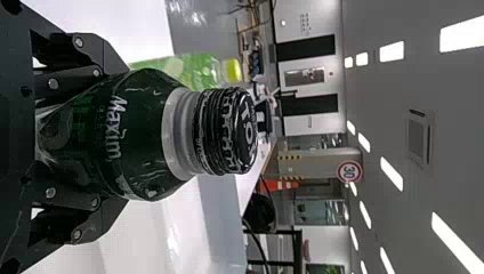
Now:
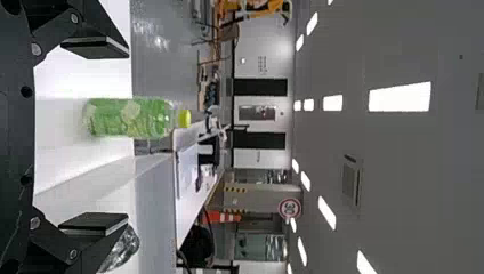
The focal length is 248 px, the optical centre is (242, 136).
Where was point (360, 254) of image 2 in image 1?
[434, 215]
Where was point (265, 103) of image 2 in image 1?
[312, 65]
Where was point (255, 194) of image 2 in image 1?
[310, 160]
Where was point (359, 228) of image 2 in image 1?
[431, 188]
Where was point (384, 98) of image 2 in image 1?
[459, 34]
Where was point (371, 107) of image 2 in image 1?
[442, 48]
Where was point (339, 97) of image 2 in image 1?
[399, 44]
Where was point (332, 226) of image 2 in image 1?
[399, 187]
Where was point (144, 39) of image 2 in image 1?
[181, 15]
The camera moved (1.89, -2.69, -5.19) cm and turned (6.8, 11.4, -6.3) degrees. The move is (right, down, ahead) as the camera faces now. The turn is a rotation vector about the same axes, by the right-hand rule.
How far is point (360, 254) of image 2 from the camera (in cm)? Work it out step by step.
Match in image 1: (434, 215)
Lens distortion: small
Without the rotation = (434, 215) rotated by (-6.8, -11.4, 6.3) degrees = (361, 254)
Parallax in x = 361 - 360 = 1 px, too small to triangulate
Estimated depth ≈ 380.9 cm
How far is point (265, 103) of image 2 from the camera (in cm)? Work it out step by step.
Match in image 1: (312, 65)
Lens distortion: small
Without the rotation = (312, 65) rotated by (-6.8, -11.4, 6.3) degrees = (265, 103)
Parallax in x = 265 - 265 = 0 px, too small to triangulate
Estimated depth ≈ 970.6 cm
